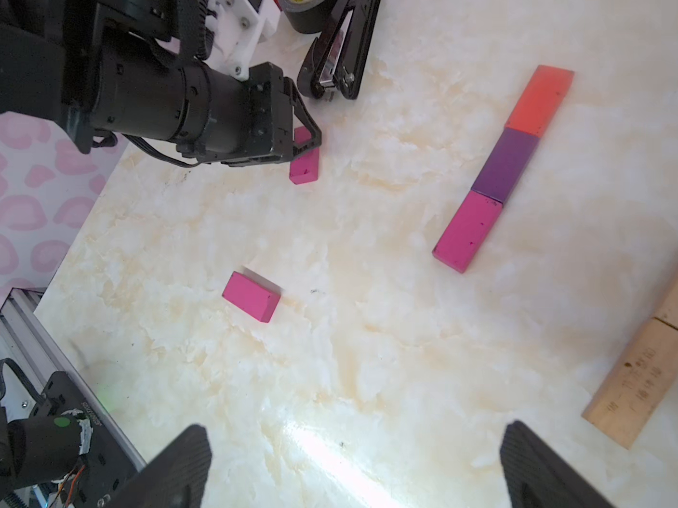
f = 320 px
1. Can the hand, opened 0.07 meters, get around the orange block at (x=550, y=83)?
yes
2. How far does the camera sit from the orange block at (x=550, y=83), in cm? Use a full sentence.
Measured from the camera, the orange block at (x=550, y=83) is 27.4 centimeters away.
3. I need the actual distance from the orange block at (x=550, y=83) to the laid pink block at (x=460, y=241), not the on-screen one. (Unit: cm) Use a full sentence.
Taking depth into account, the orange block at (x=550, y=83) and the laid pink block at (x=460, y=241) are 14.8 centimeters apart.
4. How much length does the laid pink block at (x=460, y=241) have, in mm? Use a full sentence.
Physically, the laid pink block at (x=460, y=241) is about 62 millimeters in length.
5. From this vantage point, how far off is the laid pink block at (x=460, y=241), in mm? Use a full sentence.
In this image, the depth of the laid pink block at (x=460, y=241) is roughly 268 millimeters.
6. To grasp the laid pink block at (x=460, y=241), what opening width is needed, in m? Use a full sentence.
To grasp the laid pink block at (x=460, y=241), the gripper must open about 0.030 meters.
